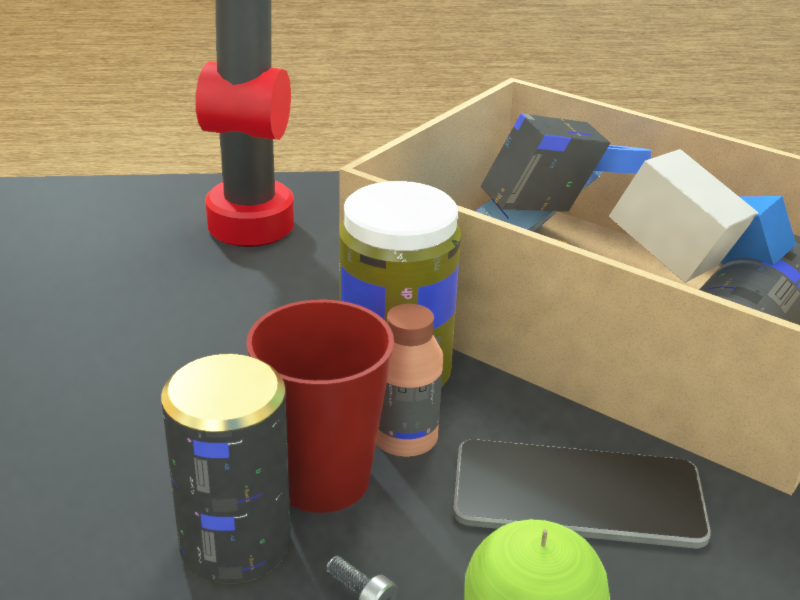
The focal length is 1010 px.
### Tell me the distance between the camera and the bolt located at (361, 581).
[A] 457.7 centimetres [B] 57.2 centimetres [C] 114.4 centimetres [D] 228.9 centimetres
[B] 57.2 centimetres

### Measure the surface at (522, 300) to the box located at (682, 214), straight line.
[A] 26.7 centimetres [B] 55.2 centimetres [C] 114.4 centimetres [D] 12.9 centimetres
[D] 12.9 centimetres

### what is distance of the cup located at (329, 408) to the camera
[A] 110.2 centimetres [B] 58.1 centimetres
[B] 58.1 centimetres

